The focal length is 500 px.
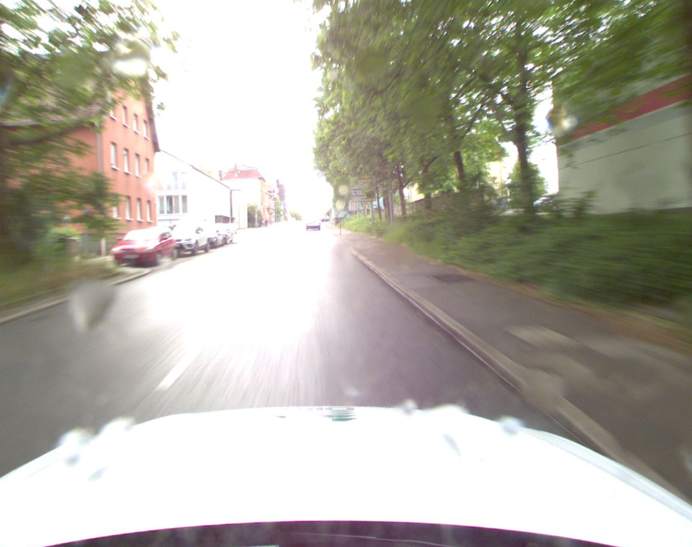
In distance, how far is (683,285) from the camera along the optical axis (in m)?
7.05

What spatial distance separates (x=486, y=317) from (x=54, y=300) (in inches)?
307

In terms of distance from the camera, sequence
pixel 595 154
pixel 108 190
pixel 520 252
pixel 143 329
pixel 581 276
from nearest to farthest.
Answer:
1. pixel 143 329
2. pixel 581 276
3. pixel 520 252
4. pixel 108 190
5. pixel 595 154

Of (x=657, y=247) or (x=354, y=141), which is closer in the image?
(x=657, y=247)

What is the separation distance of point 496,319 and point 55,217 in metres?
10.8

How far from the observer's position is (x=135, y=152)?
3158 cm

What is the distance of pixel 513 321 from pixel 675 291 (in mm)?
2138

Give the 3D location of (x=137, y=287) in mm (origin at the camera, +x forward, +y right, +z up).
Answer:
(11352, -4878, -308)

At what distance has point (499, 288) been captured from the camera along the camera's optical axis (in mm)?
9669

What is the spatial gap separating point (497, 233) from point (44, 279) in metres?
10.6

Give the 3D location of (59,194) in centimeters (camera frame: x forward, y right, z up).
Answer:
(1323, -808, 218)

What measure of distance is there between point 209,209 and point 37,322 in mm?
59905

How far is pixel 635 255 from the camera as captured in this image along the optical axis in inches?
312

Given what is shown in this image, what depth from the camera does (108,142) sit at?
2715 cm

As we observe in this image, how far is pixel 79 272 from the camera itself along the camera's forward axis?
11109mm

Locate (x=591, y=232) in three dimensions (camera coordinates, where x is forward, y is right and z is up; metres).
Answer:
(9.44, 4.43, 0.77)

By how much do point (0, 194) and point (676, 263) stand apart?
1416 cm

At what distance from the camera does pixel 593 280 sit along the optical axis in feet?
25.4

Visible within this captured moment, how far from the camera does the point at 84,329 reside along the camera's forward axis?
7120mm

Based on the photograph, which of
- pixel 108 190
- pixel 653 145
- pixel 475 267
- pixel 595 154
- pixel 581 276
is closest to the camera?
pixel 581 276

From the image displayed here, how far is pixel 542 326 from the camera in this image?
21.6 feet

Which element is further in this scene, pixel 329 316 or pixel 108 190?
pixel 108 190

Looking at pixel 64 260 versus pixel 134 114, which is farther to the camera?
pixel 134 114
